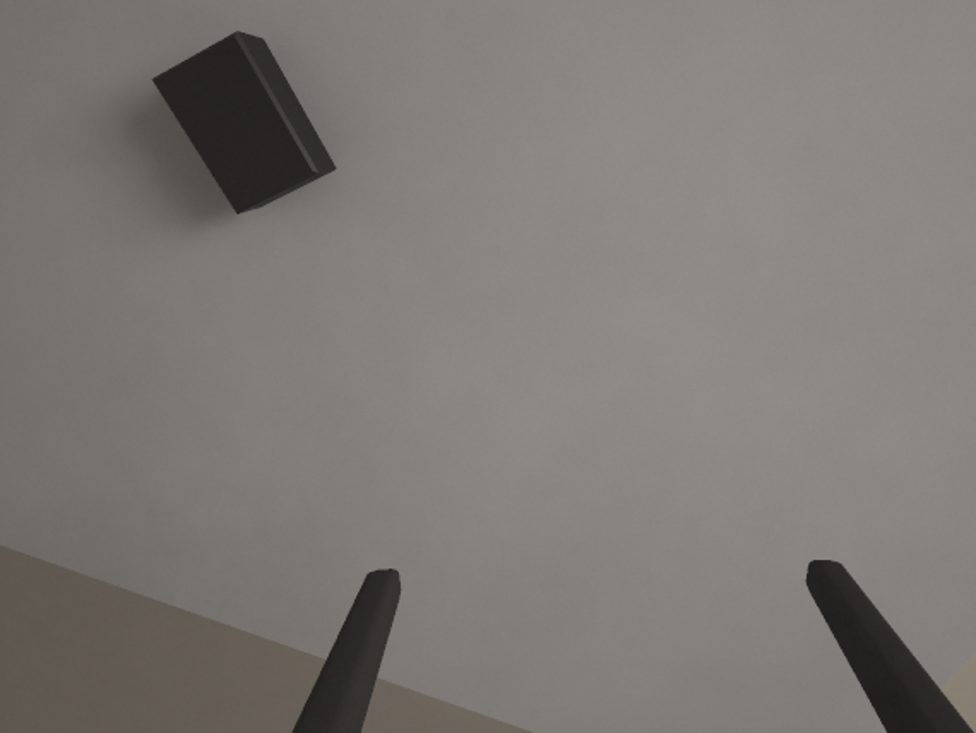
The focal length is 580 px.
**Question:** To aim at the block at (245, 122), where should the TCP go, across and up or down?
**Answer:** 0.082 metres left and 0.082 metres up.

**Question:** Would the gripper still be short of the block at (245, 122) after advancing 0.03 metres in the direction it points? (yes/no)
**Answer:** Yes

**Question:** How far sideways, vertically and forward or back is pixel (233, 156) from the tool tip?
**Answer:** Should be 0.087 metres left, 0.074 metres up and 0.059 metres forward.

